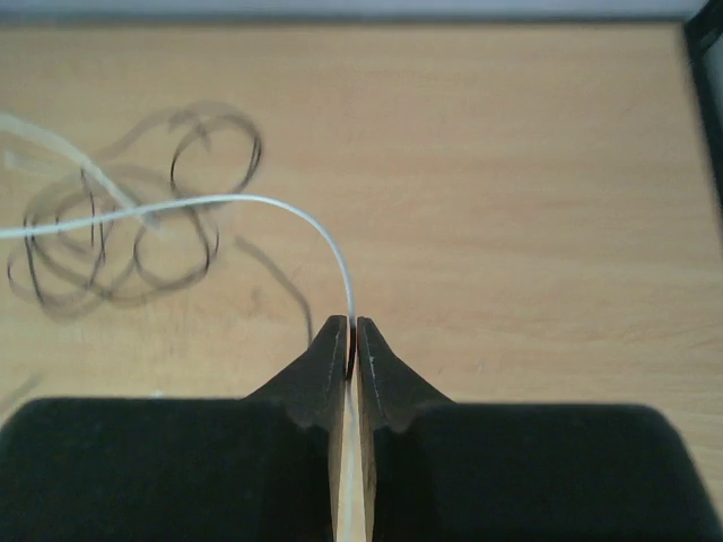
1. Kindly provide the distance between the dark coils near column 136, row 232 and the surface at column 355, row 137. Give it in mm.
254 mm
2. What's the depth to the dark coils near column 136, row 232? Give it in mm.
462 mm
3. Please determine how far apart the surface at column 69, row 372 and the surface at column 381, row 303 are. Give it in mm.
303 mm
4. Say the depth of the surface at column 381, row 303. Give it in mm.
422 mm
5. Say how far the surface at column 191, row 253 is from the surface at column 29, row 242. Give it in mm.
180 mm
6. What's the straight distance from the surface at column 32, row 160 over to the surface at column 374, row 256? Give it in mm.
409 mm
7. Check: the surface at column 374, row 256 nearer than 200 mm to camera? Answer yes or no.
no
